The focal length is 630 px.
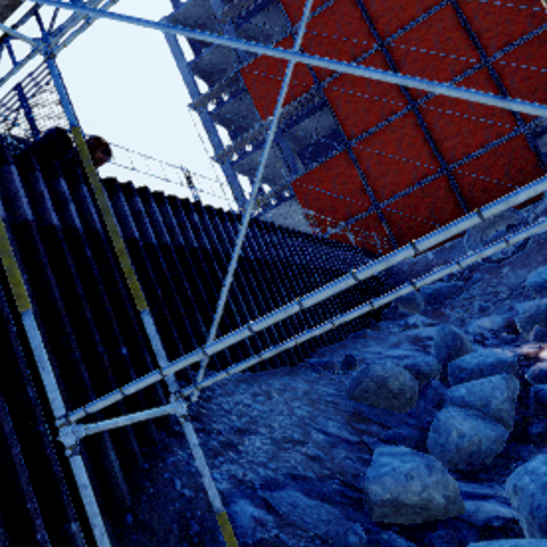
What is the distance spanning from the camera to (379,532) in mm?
7119

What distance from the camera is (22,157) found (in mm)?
9160

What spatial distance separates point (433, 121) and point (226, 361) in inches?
1058

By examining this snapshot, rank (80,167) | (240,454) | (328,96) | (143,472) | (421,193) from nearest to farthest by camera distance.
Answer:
(143,472) → (240,454) → (80,167) → (421,193) → (328,96)

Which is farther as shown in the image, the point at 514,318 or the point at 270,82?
the point at 270,82

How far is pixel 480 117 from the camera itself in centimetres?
3407

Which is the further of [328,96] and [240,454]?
[328,96]

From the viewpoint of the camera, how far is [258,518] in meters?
7.50

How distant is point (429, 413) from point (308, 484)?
3.54 meters

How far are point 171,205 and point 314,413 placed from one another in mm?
5154

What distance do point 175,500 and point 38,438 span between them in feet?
6.37

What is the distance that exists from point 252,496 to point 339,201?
29982 millimetres

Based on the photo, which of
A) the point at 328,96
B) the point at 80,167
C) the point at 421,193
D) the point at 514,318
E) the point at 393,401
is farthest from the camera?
the point at 328,96

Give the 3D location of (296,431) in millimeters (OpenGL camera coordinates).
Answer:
(303, -2423, -9656)

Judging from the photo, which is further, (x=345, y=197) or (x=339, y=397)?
(x=345, y=197)

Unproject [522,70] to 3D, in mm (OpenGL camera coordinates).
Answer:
(12098, 9973, -33421)

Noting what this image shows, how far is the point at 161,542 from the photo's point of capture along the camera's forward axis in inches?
288

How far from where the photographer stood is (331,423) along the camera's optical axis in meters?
10.2

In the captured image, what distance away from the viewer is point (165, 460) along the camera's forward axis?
8.35 meters

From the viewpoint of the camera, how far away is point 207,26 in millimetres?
47506

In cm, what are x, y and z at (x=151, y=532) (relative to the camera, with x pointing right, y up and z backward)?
(-149, -313, -740)

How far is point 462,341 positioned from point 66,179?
909cm

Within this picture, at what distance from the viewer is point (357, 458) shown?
9.22 meters
